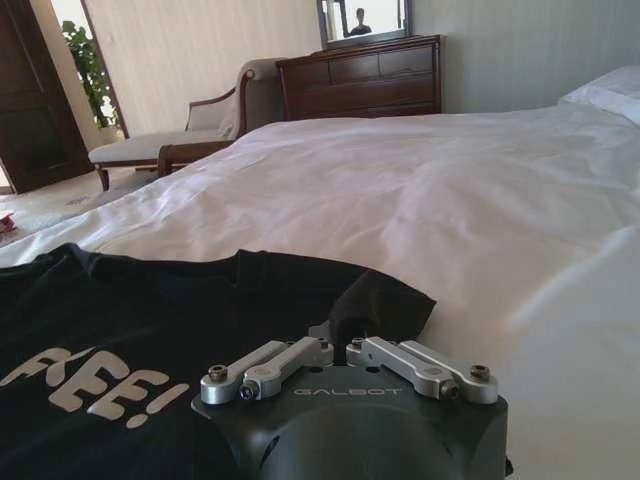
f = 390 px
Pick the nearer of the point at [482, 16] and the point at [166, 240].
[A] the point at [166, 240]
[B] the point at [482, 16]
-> [A] the point at [166, 240]
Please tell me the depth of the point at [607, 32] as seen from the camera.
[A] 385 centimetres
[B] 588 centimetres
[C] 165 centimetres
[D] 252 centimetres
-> [D] 252 centimetres
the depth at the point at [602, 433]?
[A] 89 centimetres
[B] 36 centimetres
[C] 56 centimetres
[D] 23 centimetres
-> [D] 23 centimetres
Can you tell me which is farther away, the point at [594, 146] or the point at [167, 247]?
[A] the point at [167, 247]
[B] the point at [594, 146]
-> [B] the point at [594, 146]
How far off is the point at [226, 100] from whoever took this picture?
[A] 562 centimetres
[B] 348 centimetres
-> [B] 348 centimetres
